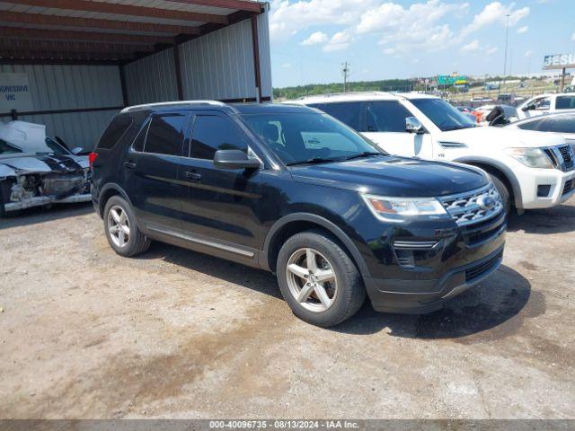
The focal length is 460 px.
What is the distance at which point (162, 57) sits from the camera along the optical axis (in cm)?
1558

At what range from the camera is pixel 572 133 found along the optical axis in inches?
338

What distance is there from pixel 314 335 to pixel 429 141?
4.16m

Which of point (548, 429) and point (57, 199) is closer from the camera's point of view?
point (548, 429)

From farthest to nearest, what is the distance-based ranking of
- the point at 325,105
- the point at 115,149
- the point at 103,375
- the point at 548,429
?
the point at 325,105, the point at 115,149, the point at 103,375, the point at 548,429

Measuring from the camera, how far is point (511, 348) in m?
3.38

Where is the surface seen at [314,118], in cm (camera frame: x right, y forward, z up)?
(29, 490, 103)

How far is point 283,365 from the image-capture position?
3.27 meters

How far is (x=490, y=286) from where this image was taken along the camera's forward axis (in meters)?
4.50

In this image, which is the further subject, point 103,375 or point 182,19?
point 182,19

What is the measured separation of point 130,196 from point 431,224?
3565 mm

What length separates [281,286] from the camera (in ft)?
13.0

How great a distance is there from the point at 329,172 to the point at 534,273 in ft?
8.83

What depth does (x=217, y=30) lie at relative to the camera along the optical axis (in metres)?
12.5

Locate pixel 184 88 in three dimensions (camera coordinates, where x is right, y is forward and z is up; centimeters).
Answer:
(-329, 1468, 407)

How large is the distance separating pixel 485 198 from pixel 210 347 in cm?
247

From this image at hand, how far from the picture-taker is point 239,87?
493 inches

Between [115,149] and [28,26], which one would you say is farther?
[28,26]

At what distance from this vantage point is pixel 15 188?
7.95m

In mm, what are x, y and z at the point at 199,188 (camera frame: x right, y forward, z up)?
(-866, 4488, 268)

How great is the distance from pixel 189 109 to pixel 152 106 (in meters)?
0.83

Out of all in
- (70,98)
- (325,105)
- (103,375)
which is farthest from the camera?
(70,98)

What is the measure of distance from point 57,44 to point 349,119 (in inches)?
435
